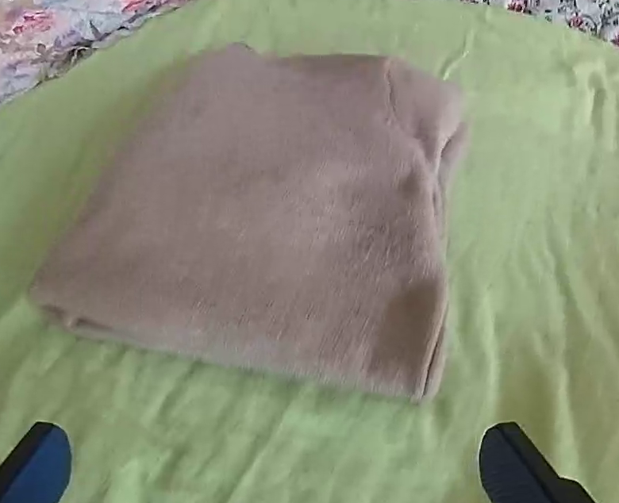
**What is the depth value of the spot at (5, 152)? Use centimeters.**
44.6 centimeters

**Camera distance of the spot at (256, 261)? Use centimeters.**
25.2 centimeters

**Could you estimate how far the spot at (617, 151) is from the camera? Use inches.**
14.4 inches

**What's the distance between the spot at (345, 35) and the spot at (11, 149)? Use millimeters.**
387 millimeters

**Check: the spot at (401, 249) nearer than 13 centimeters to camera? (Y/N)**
N

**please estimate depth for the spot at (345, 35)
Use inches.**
20.0 inches

